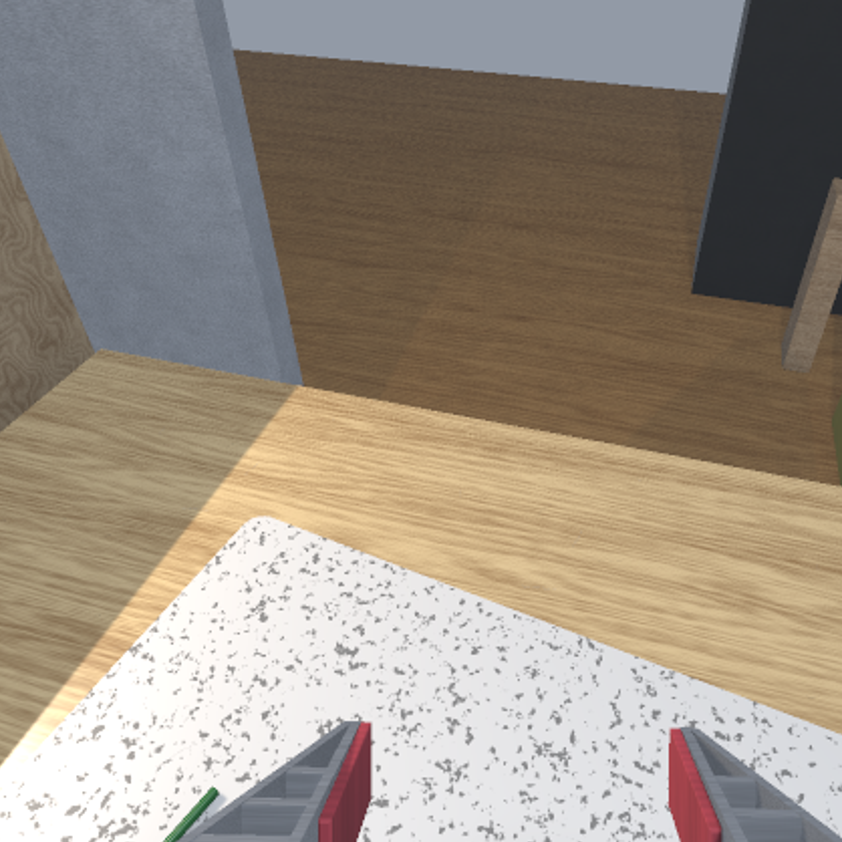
> Do we move right or left to line up with the spot at pixel (712,710)?
Right.
> At what distance from the camera does the spot at pixel (506,456) appear?
55.4 cm.
> How far must the arm move sideways so the gripper is aligned with the spot at pixel (506,456)?
Left by 1.2 cm.
> How much more must the gripper move forward for its fingers to be level with the spot at pixel (712,710)?
25.5 cm.
